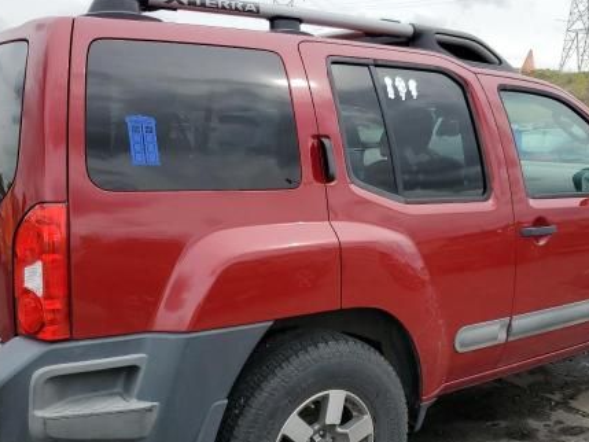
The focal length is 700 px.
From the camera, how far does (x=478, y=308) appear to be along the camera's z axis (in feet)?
9.72

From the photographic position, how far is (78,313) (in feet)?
6.76

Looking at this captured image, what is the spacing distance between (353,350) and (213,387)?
1.81 feet

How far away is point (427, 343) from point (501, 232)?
621 millimetres

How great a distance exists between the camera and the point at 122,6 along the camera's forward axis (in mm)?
2551

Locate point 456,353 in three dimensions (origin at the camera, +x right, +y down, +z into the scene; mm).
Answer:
(692, 565, 2950)

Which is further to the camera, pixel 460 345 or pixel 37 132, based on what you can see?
pixel 460 345

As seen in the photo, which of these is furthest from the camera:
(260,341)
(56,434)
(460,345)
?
(460,345)

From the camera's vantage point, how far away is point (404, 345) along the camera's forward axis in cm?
280

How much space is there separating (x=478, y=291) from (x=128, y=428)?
1.56 meters

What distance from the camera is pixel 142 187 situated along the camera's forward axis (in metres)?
2.15

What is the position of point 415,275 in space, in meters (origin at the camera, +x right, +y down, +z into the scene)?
(0.46, 0.21, 2.67)

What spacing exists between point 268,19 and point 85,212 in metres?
1.23

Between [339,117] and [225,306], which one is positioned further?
[339,117]

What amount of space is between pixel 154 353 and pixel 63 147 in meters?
0.66

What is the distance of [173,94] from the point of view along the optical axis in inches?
89.4

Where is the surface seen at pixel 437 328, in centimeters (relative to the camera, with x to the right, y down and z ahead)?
(57, 43, 279)

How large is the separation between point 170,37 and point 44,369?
1.11 metres

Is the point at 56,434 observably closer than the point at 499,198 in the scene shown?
Yes

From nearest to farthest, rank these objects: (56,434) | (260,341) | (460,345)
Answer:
1. (56,434)
2. (260,341)
3. (460,345)

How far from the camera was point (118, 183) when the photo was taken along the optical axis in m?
2.12

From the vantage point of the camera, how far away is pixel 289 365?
236 cm

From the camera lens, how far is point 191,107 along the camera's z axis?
229cm
